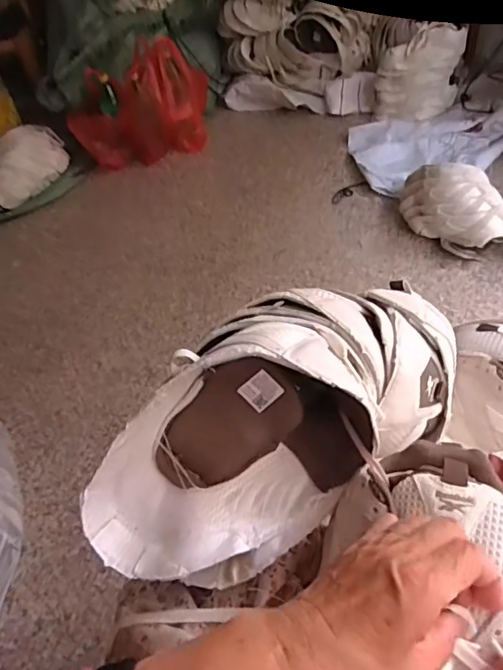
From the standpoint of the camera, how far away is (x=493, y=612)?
0.310 m

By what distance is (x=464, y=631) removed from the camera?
311mm

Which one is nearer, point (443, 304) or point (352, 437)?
point (352, 437)

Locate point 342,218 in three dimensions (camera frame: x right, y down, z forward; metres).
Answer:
(0.221, -0.286, 1.306)

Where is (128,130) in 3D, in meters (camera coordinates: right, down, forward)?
(-0.354, -0.589, 1.540)

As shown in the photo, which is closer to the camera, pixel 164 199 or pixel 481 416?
pixel 481 416

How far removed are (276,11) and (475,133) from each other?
72.9 centimetres

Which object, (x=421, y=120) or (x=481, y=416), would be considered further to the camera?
(x=421, y=120)

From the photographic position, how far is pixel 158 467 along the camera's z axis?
38.9cm

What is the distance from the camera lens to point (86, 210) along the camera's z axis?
147.8 cm

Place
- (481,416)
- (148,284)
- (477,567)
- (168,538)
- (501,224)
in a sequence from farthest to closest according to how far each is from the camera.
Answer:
(148,284), (501,224), (481,416), (168,538), (477,567)

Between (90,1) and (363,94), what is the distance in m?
0.868

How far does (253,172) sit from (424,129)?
18.69 inches

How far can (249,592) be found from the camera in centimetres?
39.3

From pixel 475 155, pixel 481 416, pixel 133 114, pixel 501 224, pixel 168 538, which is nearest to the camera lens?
pixel 168 538

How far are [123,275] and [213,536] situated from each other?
38.88 inches

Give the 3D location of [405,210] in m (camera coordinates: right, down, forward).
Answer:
(0.347, -0.280, 1.206)

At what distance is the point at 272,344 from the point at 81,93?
1.501 metres

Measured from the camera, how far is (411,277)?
3.731ft

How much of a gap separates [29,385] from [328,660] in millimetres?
963

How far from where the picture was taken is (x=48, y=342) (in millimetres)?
1142

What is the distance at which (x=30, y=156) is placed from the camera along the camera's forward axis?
4.964 ft

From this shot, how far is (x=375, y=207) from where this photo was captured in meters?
1.306
